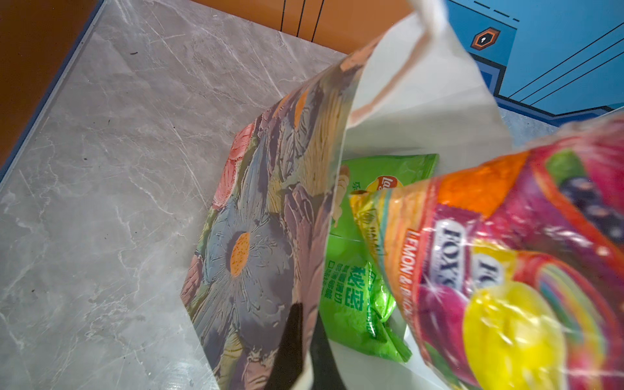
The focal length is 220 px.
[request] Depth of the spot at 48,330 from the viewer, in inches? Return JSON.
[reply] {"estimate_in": 10.6}
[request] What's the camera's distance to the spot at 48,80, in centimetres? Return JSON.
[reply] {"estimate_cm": 33.9}
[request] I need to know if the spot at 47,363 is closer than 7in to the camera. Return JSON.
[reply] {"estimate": false}
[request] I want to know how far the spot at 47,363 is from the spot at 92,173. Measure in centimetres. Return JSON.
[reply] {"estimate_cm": 22.8}
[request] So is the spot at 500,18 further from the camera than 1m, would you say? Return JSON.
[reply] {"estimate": false}
